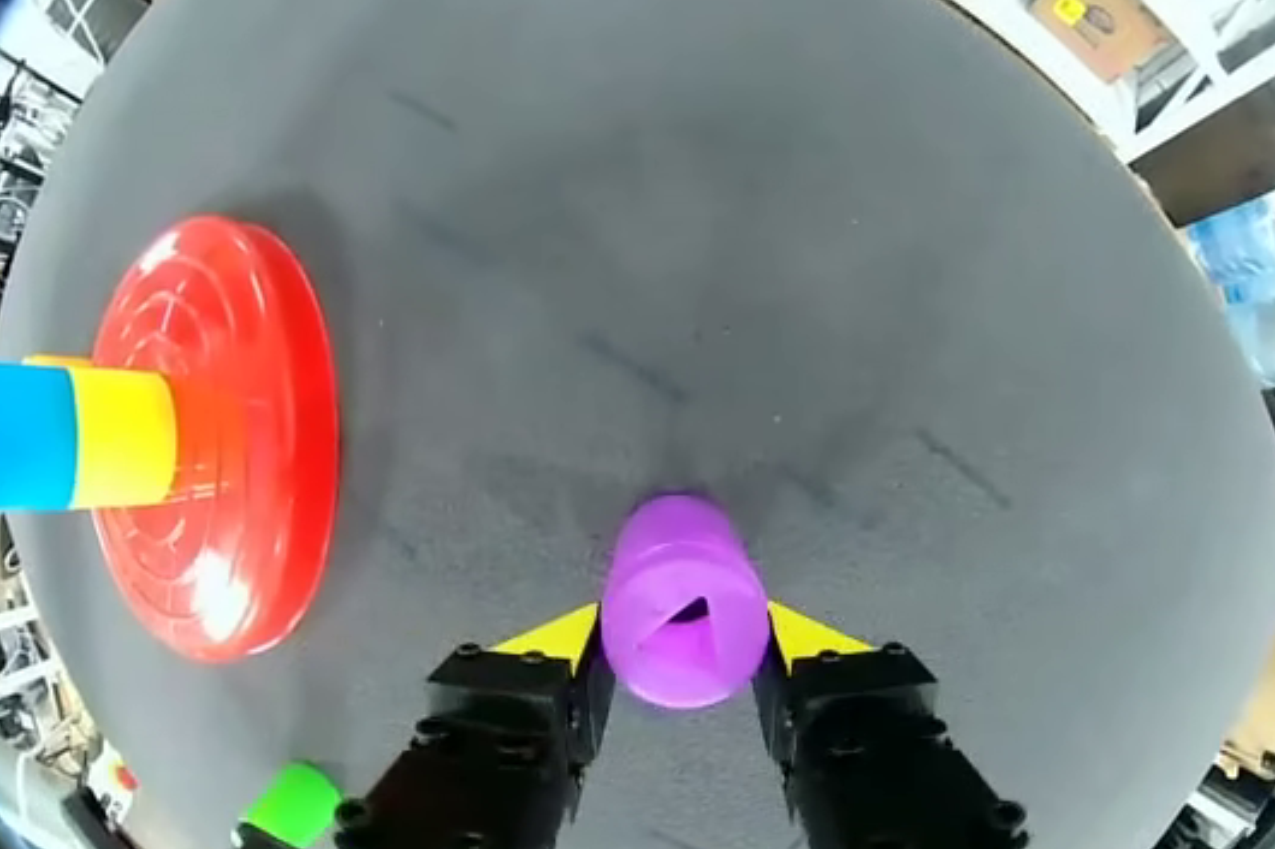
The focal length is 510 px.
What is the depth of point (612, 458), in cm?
13.9
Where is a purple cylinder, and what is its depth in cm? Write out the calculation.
Location: (684, 604)
Endpoints: (602, 602), (766, 602)
Span in pixels = 766 - 602 = 164 px
Real span: about 2.8 cm
Distance = focal length * real span / span in pixels = 510 * 2.8 / 164 = 8.7 cm
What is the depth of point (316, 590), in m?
0.131
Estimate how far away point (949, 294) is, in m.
0.147
